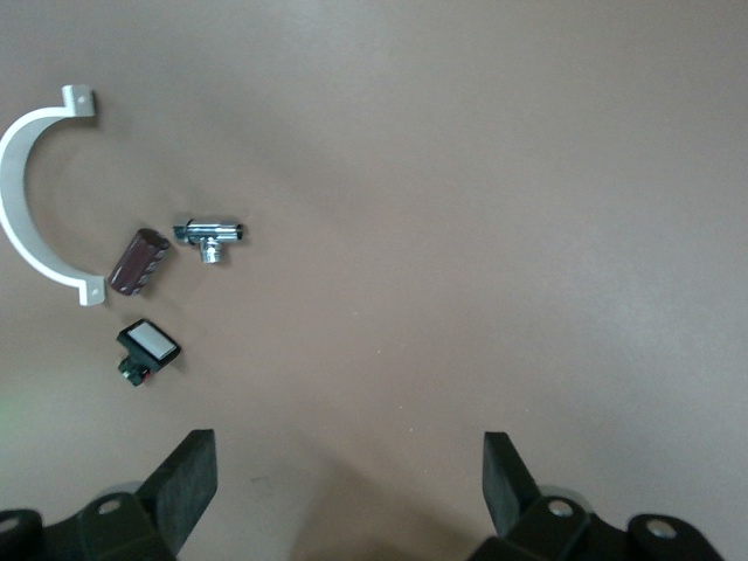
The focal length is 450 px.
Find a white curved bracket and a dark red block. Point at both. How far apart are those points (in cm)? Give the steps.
White curved bracket: pixel (14, 193), depth ≈ 42.8 cm
Dark red block: pixel (138, 261), depth ≈ 40.9 cm
Difference in the image plane ≈ 14.5 cm
Depth difference = 42.8 - 40.9 = 1.9 cm
Distance = sqrt(difference in the image plane^2 + depth difference^2) = sqrt(14.5^2 + 1.9^2) = 14.6 cm
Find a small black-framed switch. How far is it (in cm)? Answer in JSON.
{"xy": [147, 348], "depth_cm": 42.3}
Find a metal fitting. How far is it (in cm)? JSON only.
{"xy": [208, 234], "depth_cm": 39.8}
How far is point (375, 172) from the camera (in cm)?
38.4
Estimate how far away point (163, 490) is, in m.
0.11
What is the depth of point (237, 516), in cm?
49.3
